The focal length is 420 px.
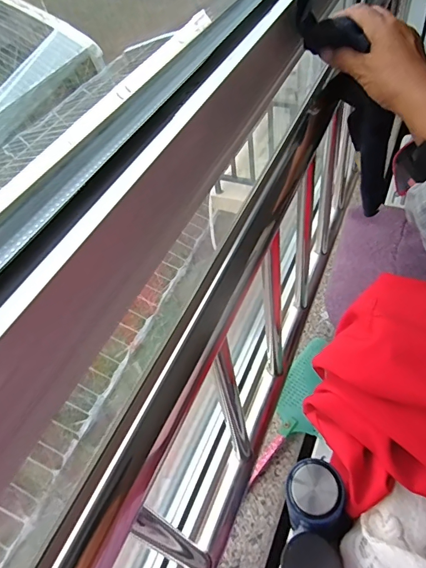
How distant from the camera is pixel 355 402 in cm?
47.2

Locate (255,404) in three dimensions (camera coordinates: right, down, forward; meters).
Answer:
(0.065, 0.176, 0.629)

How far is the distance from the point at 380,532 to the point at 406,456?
7.9cm

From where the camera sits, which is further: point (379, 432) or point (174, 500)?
point (174, 500)

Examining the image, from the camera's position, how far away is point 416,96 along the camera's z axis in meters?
0.345

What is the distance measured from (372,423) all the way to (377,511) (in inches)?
3.53

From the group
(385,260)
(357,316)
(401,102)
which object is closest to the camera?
(401,102)

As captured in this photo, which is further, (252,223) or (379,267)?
(379,267)

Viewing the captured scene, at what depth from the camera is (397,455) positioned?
447mm

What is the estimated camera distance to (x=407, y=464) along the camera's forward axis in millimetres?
441

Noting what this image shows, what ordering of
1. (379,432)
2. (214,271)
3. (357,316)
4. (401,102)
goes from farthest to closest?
(357,316), (379,432), (401,102), (214,271)

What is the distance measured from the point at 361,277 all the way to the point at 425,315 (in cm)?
14.5

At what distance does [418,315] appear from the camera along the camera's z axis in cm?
46.5

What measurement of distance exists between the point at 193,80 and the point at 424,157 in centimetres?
21.6

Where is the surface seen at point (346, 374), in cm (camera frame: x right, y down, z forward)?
(15.6, 10.4, 48.4)

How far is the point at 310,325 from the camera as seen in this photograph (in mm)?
835

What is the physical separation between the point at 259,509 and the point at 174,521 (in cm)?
12.9

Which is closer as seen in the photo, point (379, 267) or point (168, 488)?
point (379, 267)

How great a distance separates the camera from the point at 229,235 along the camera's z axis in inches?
13.30

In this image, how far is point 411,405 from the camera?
433 millimetres

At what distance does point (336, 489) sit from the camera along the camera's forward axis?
0.446 m

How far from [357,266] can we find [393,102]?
11.51 inches

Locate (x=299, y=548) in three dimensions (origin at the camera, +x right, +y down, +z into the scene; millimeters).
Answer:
(91, 273, 449)
